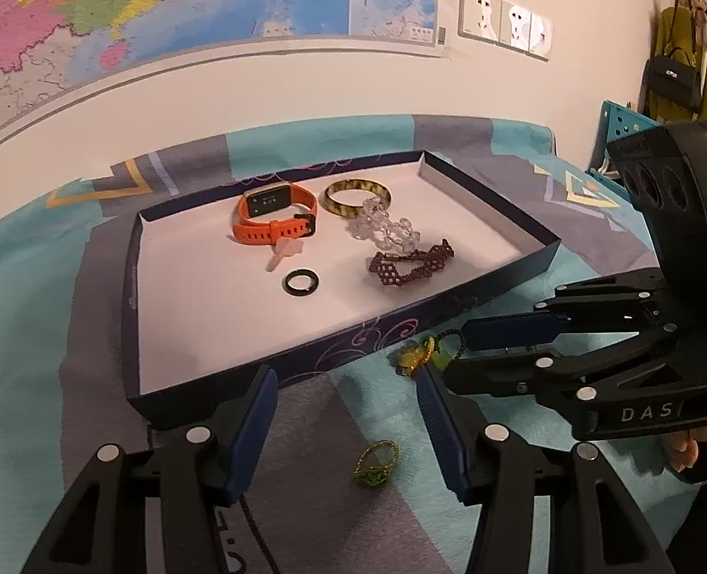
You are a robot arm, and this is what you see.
<question>Compute the depth of the cream wall at pixel (291, 92) in camera coordinates.
(A) 0.33 m
(B) 0.65 m</question>
<answer>(A) 0.33 m</answer>
<question>Say the depth of the spot at (238, 204).
(A) 0.13 m
(B) 0.27 m</question>
<answer>(B) 0.27 m</answer>
<question>When you look at this picture and think about how far things are from the camera, which would you say is nearer, the spot at (337, 308) or the spot at (391, 499)?
(A) the spot at (337, 308)
(B) the spot at (391, 499)</question>
<answer>(B) the spot at (391, 499)</answer>
<question>What's the distance from my viewpoint to the spot at (596, 242)?
(A) 0.15 m
(B) 0.28 m</question>
<answer>(B) 0.28 m</answer>
<question>Roughly how much farther back than the spot at (80, 413) is the spot at (533, 295)?
(A) 0.06 m
(B) 0.09 m</question>
<answer>(B) 0.09 m</answer>
<question>the depth at the spot at (406, 259)?
(A) 0.37 m
(B) 0.23 m</question>
<answer>(B) 0.23 m</answer>
<question>Please compute the straight-line distance between the spot at (391, 499) and the cream wall at pixel (291, 92).
(A) 0.07 m
(B) 0.13 m
(C) 0.23 m
(D) 0.40 m</question>
<answer>(D) 0.40 m</answer>
